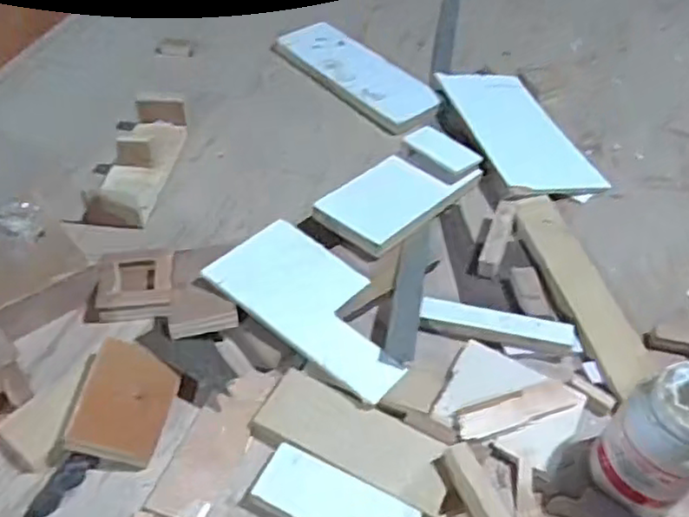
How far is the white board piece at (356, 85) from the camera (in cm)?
96.2
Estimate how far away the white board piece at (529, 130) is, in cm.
86.9
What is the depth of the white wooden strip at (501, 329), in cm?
65.3
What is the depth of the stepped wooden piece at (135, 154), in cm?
80.3
